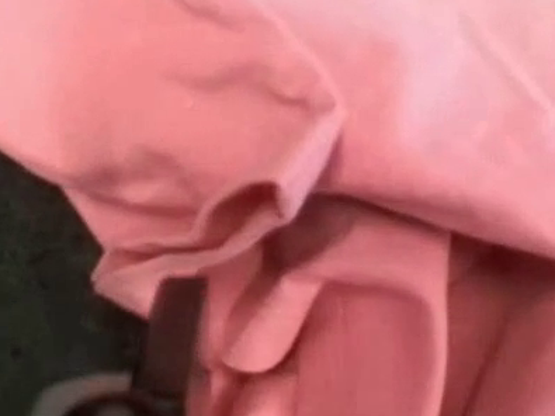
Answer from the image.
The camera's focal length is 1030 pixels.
Is the distance from the camera to the spot at column 266, row 108 smaller than the distance from the camera to the spot at column 503, row 330? True or false?
=> True.
Can you tell how far the spot at column 79, row 87 is from the camera in inches? Leave out the unit.
=> 8.8
Please give distance of the spot at column 121, row 166 from the spot at column 79, row 87. Answer in inches. Leave out the unit.
=> 0.8
Report the depth value at the spot at column 121, row 166. Answer in inches. Leave out the unit.
=> 8.9
